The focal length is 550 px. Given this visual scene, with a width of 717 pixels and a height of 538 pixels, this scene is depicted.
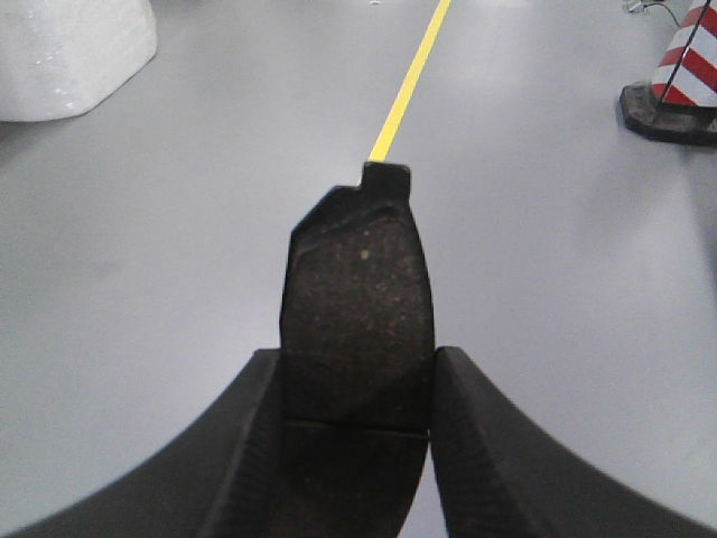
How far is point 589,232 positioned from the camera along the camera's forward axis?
1.631 m

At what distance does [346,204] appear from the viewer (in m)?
0.129

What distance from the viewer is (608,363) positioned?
130.1 centimetres

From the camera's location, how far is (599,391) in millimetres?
1247

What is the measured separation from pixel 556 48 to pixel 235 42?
1.484m

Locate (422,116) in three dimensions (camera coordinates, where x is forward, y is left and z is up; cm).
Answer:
(212.5, -24.8, 52.2)

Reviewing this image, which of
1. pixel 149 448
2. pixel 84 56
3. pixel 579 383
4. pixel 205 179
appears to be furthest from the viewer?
pixel 84 56

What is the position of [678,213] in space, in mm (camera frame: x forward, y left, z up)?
(1689, -965, 117)

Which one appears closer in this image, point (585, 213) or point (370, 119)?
point (585, 213)

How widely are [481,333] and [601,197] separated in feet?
2.299

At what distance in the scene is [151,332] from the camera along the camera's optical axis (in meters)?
1.375

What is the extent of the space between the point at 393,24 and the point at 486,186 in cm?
134.6

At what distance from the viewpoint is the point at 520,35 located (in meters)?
2.644

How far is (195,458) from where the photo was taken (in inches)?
3.32

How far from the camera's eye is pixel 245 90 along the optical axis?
229.0cm

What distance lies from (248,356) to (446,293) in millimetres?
533

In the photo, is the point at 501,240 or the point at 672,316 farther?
the point at 501,240

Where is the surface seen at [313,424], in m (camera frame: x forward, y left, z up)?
(0.123, 0.010, -0.038)

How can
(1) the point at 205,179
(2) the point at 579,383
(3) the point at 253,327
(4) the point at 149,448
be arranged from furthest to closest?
(1) the point at 205,179 > (3) the point at 253,327 > (2) the point at 579,383 > (4) the point at 149,448

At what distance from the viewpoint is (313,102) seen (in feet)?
7.209

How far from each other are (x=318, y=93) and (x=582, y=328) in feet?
4.595

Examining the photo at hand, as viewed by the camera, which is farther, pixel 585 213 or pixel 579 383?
pixel 585 213

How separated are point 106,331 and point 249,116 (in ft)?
3.481
